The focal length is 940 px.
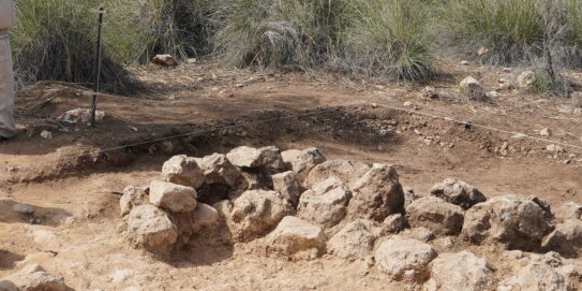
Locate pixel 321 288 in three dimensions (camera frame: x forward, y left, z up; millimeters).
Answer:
(3441, -105, -514)

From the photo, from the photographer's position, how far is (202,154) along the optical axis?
4.95 metres

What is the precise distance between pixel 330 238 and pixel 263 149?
688 millimetres

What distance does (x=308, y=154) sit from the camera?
435 cm

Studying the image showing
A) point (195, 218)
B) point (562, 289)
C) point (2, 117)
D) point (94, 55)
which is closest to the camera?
point (562, 289)

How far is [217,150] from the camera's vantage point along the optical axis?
5024 mm

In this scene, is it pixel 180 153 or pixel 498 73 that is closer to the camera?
pixel 180 153

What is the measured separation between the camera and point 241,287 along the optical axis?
345 centimetres

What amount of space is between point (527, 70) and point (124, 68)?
286 centimetres

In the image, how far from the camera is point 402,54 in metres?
6.59

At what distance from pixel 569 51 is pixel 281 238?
4.19 metres

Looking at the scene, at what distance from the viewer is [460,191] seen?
13.0 feet

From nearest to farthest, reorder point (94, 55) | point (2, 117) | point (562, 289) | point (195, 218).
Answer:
point (562, 289), point (195, 218), point (2, 117), point (94, 55)

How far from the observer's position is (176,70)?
678 centimetres

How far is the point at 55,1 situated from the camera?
6144 mm

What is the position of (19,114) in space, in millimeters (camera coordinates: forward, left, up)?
(5227, 1538, 175)

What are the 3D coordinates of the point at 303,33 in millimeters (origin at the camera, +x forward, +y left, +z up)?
(6827, -91, 814)

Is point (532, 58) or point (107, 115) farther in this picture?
point (532, 58)

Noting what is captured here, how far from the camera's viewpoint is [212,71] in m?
6.75

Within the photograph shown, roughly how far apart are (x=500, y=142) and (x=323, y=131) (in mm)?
987

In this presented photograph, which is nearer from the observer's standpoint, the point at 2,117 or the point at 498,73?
the point at 2,117

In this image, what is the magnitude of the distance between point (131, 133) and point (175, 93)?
1271mm

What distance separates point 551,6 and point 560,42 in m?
0.31
